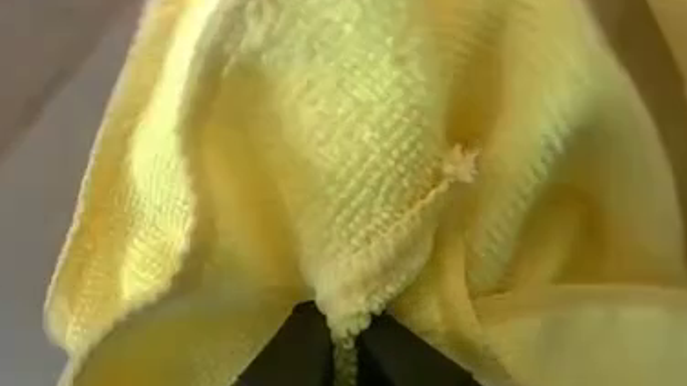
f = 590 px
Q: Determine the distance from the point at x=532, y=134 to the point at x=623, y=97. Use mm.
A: Approximately 26 millimetres
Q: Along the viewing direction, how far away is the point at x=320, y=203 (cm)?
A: Approximately 10.0 centimetres
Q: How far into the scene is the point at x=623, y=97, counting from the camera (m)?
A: Approximately 0.125 metres
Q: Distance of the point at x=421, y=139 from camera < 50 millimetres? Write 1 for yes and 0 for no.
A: 0
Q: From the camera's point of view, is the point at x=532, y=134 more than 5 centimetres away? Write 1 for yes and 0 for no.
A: 1
